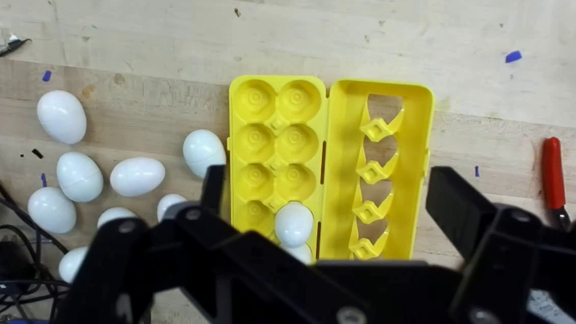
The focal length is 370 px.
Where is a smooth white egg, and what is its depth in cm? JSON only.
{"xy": [294, 223], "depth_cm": 41.5}
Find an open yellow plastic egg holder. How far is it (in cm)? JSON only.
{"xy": [277, 151], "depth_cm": 41.8}
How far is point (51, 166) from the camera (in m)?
0.460
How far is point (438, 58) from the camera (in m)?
0.409
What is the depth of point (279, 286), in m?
0.080
